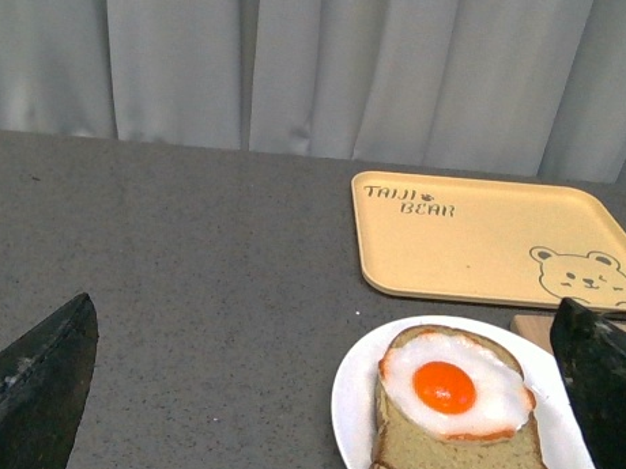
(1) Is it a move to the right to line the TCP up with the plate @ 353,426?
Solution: yes
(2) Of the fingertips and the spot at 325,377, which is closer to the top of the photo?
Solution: the fingertips
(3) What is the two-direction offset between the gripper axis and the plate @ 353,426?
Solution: 4.6 centimeters to the right / 23.8 centimeters down
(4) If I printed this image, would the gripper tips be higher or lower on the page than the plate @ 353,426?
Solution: higher
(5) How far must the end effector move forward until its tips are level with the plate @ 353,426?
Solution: approx. 16.5 centimeters
